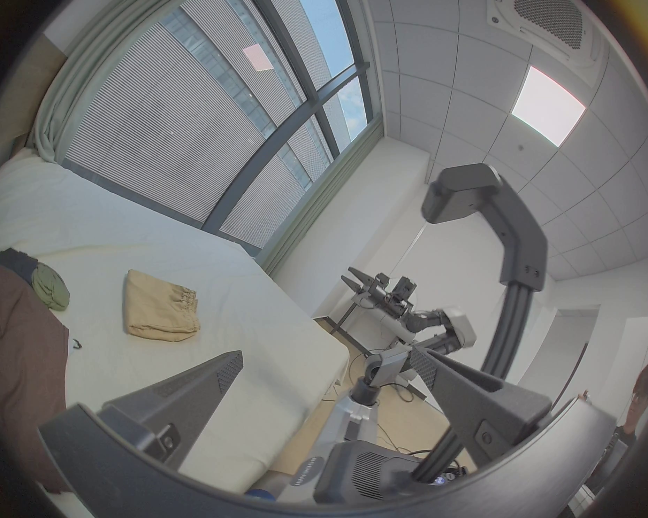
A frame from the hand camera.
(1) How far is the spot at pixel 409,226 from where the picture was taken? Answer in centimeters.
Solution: 272 cm
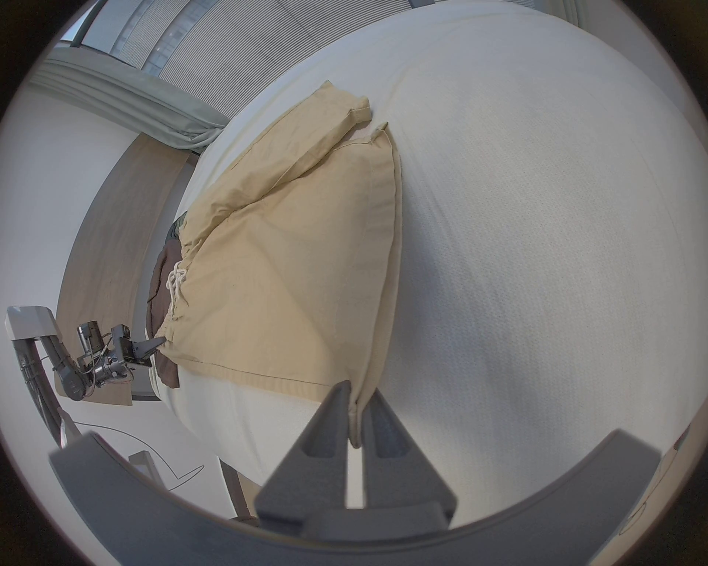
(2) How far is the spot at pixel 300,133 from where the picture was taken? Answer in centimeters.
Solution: 21 cm
